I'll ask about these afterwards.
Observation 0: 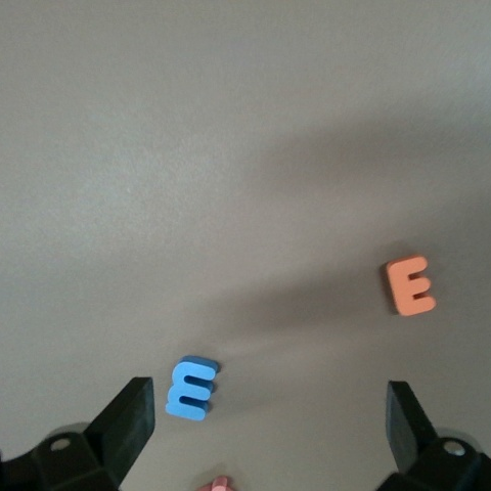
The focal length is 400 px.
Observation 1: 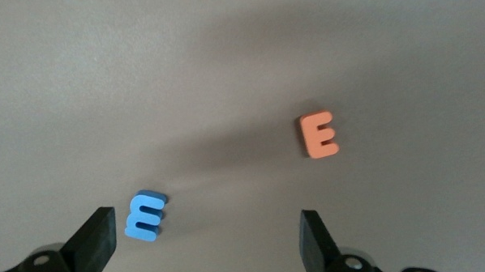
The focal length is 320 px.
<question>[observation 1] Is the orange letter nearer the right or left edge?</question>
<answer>right</answer>
